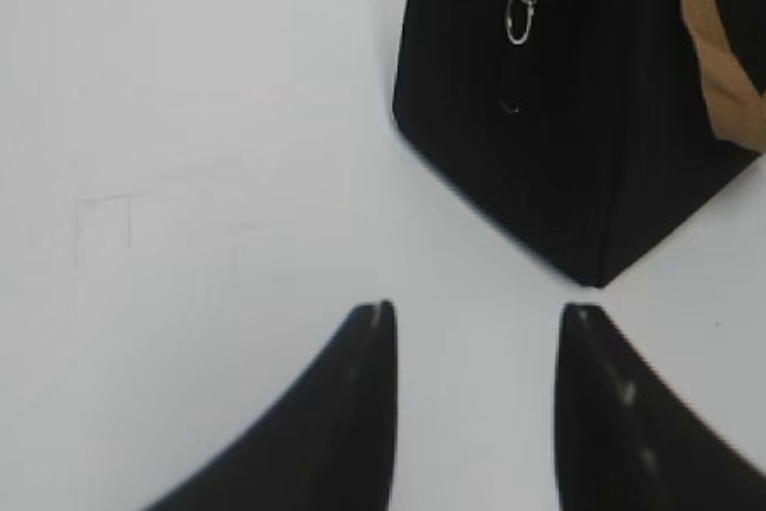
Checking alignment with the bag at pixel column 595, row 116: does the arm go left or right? right
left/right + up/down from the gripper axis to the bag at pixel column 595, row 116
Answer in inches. 1.9 to the right and 1.2 down
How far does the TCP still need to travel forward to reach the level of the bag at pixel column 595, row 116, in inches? 8.1
